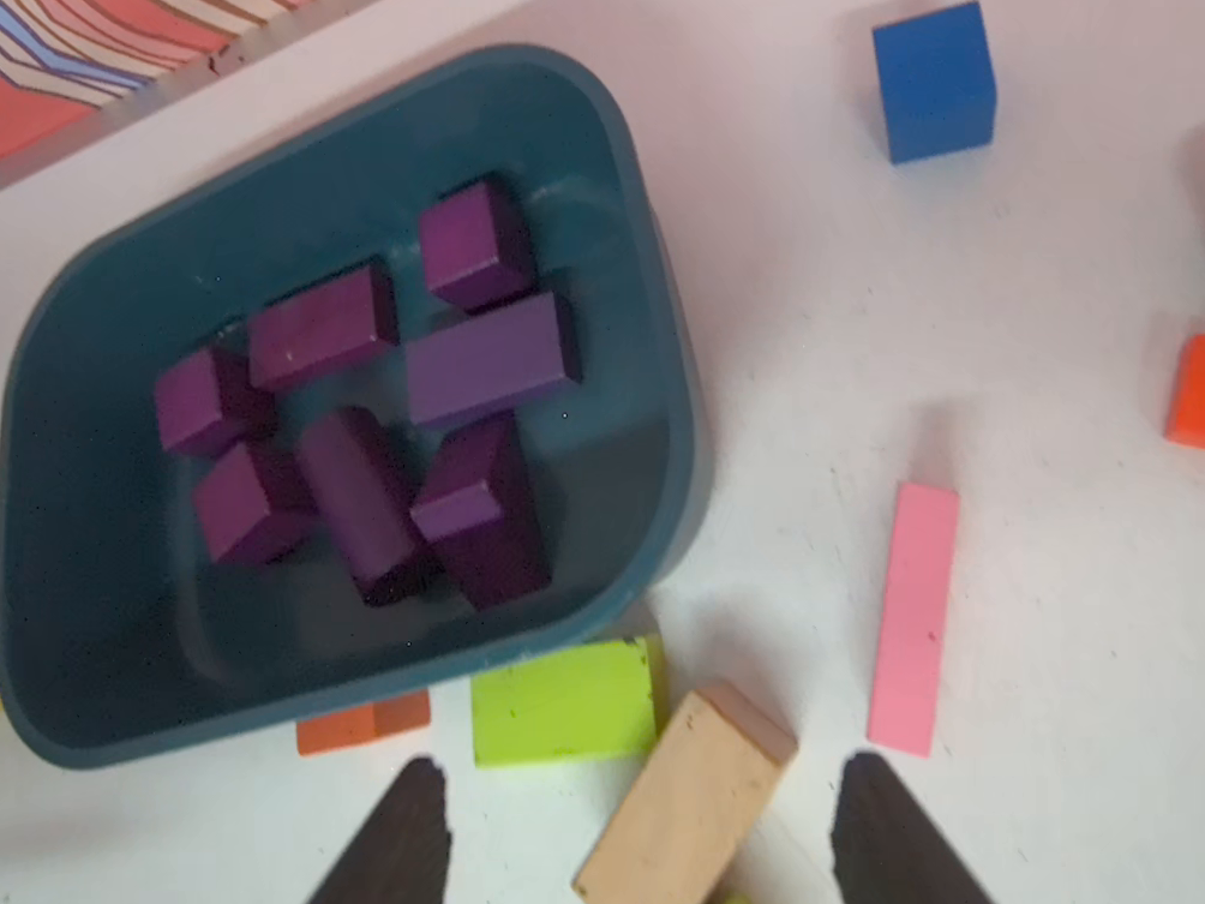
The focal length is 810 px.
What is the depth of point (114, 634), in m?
0.30
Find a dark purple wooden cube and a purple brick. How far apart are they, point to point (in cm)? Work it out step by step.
Dark purple wooden cube: at (473, 506), depth ≈ 25.5 cm
Purple brick: at (473, 231), depth ≈ 27.3 cm
Difference in the image plane ≈ 8.3 cm
Depth difference = 27.3 - 25.5 = 1.8 cm
Straight-line distance = sqrt(difference in the image plane^2 + depth difference^2) = sqrt(8.3^2 + 1.8^2) = 8.5 cm
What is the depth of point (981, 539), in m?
0.23
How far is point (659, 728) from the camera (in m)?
0.24
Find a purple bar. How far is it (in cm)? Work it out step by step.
Pixel: (497, 360)
Edge pixels: (472, 317), (505, 408)
Size in the image = sqrt((505 - 472)^2 + (408 - 317)^2) = 97 px
Actual size ≈ 3.3 cm
Distance from the camera = focal length * actual size / size in the image = 810 * 3.3 / 97 = 27.6 cm
